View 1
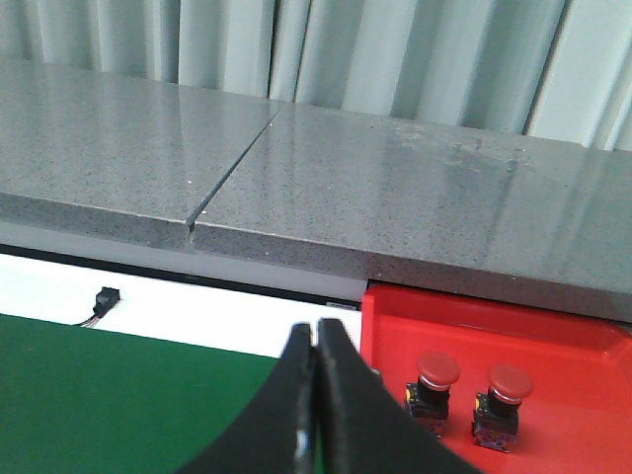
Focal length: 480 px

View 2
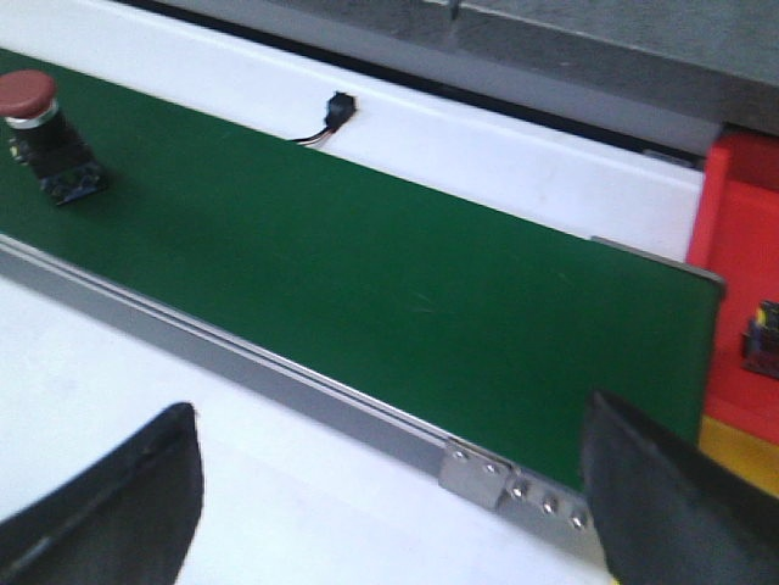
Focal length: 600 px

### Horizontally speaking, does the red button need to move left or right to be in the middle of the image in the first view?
Left.

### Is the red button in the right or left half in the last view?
Left.

